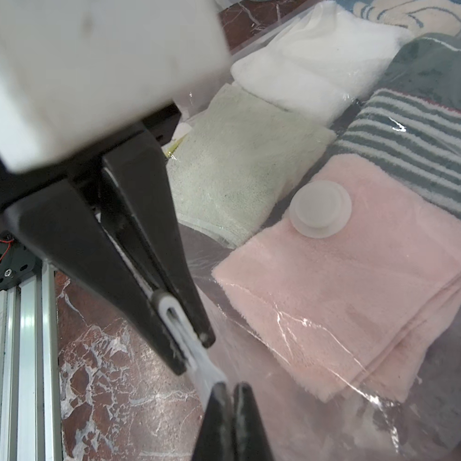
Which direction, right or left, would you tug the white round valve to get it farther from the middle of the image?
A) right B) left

A)

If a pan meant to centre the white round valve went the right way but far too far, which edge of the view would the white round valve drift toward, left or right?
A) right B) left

B)

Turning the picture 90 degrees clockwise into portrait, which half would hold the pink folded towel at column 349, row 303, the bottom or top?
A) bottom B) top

A)

